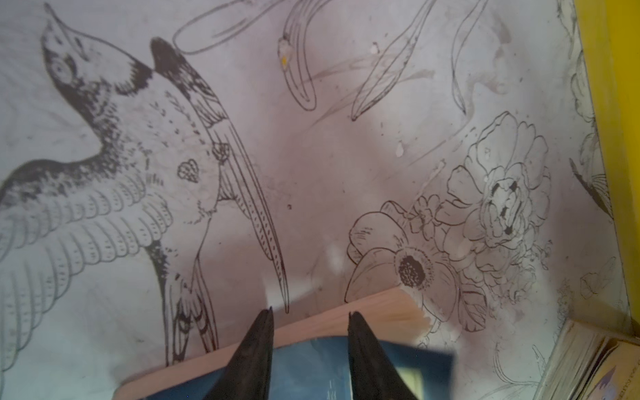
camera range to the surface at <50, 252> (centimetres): 6.9
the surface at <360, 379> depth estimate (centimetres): 7.9
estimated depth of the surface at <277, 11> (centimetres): 8.3
